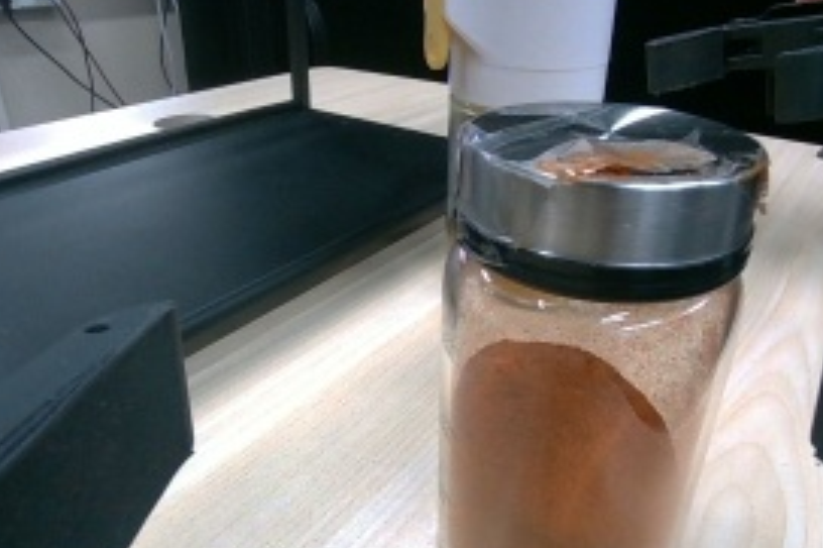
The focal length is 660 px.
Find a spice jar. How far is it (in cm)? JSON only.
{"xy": [606, 204], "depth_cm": 10.0}
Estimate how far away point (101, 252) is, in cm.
28.5
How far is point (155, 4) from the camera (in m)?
1.68
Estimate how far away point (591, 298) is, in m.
0.11
